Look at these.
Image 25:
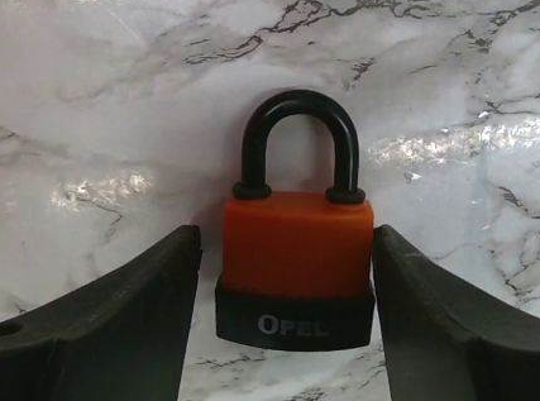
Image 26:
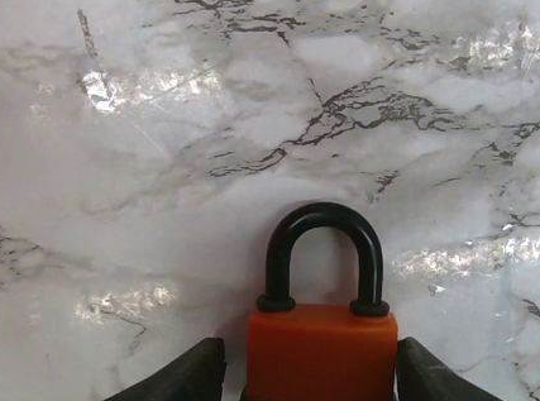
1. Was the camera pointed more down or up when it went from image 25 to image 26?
up
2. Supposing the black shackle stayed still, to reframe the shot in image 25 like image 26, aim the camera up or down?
up
